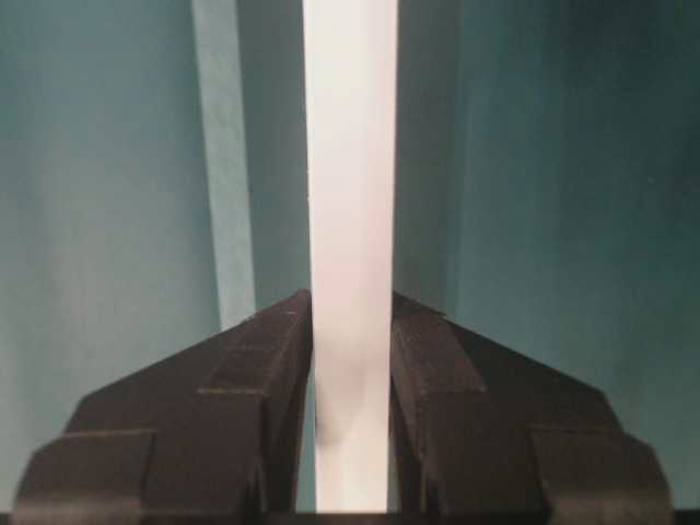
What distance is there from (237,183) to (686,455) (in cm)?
19.7

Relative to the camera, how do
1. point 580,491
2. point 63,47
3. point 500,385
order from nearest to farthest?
1. point 580,491
2. point 500,385
3. point 63,47

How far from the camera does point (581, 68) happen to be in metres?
0.204

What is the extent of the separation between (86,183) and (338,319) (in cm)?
11.3

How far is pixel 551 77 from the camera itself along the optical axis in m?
0.204

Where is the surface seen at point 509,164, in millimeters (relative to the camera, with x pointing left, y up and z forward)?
(-50, 33, 215)

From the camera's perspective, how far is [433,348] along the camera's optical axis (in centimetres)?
10.9

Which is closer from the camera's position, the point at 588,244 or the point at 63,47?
the point at 63,47

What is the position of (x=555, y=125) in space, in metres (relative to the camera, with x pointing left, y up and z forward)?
(-0.062, 0.044, 0.211)

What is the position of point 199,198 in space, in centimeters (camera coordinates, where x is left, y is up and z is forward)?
(4.3, 2.2, 21.0)

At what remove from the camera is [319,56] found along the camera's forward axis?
113 mm

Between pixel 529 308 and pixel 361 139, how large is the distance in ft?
0.457

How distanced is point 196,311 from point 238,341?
0.401ft

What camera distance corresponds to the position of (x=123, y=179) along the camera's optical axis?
206 mm

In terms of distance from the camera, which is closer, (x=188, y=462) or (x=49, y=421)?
(x=188, y=462)

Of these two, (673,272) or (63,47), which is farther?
(673,272)

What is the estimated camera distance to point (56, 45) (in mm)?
187

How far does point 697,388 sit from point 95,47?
0.227 metres

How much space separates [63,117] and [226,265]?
62 mm

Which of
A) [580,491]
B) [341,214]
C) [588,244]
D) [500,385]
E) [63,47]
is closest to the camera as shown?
[580,491]

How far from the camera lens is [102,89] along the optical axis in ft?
0.635

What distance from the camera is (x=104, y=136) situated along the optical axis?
0.200 metres

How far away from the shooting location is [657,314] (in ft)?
0.793
